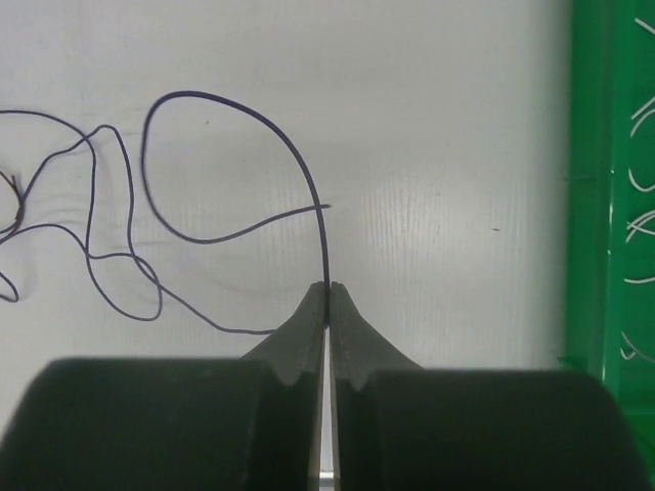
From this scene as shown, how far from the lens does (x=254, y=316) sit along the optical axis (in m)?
0.30

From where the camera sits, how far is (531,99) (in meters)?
0.29

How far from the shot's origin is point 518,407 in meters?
0.03

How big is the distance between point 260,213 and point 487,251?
17.2 cm

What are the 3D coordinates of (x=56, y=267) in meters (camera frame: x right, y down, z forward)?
(-0.209, 0.017, 0.299)

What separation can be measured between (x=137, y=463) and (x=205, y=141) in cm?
29.1

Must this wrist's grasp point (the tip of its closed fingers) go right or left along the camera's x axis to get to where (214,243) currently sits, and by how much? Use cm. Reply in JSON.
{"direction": "left", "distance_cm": 8.7}

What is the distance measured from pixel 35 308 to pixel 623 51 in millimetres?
424

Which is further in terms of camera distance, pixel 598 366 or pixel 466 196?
pixel 466 196

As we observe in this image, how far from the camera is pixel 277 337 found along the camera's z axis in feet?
0.31

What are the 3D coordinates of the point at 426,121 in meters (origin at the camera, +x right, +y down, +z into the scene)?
(0.069, -0.091, 0.294)

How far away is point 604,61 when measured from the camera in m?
0.23

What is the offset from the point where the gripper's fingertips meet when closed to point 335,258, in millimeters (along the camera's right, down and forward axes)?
(4, -8, 150)

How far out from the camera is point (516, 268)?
301mm

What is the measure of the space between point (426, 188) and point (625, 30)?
141 millimetres

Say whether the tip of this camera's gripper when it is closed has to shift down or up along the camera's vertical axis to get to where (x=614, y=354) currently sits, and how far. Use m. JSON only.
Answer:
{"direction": "down", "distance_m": 0.047}

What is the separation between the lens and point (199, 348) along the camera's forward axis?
0.994 ft

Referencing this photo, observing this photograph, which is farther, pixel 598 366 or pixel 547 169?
pixel 547 169

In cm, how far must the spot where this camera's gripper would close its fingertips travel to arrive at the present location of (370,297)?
15.6

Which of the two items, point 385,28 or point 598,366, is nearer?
point 598,366

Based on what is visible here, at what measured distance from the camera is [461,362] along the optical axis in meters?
0.30

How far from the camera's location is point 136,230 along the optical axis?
0.30 metres

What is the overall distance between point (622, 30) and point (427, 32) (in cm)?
12.1

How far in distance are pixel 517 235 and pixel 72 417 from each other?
1.025 ft

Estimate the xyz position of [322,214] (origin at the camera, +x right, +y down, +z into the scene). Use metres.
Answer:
(-0.007, -0.023, 0.297)
